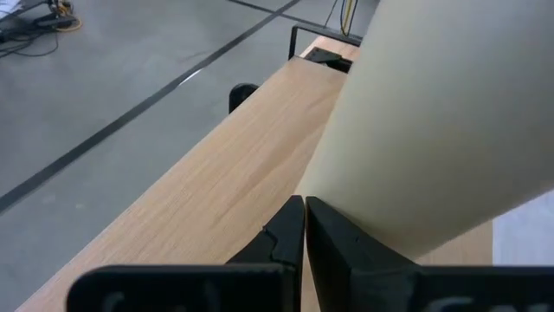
Depth-wise, pixel [67, 219] or pixel [446, 277]: which comes first?
pixel [446, 277]
Depth reading at pixel [37, 46] (metres)?
2.083
Between pixel [307, 158] and pixel [419, 186], how far is it (metres)?
0.114
Length of the straight line joining pixel [59, 22] and pixel [37, 46] (metres)?
0.299
